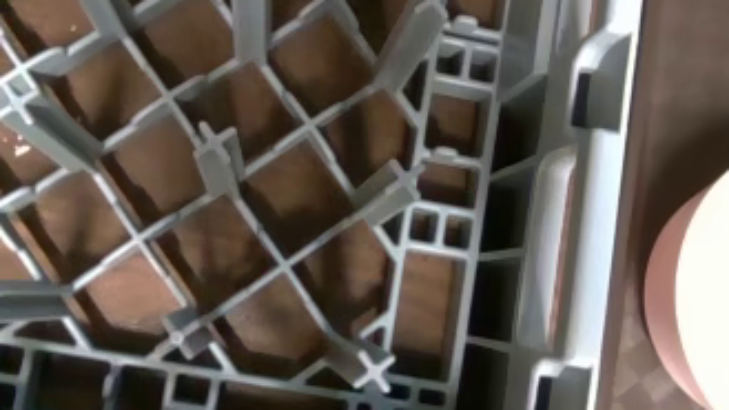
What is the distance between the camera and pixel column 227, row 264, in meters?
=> 0.277m
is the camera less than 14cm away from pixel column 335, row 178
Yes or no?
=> no
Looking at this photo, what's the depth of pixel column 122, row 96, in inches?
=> 11.1in
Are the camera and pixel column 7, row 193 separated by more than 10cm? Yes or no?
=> yes
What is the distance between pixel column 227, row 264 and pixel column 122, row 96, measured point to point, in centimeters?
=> 7.9cm
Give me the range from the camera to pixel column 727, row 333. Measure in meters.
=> 0.249m
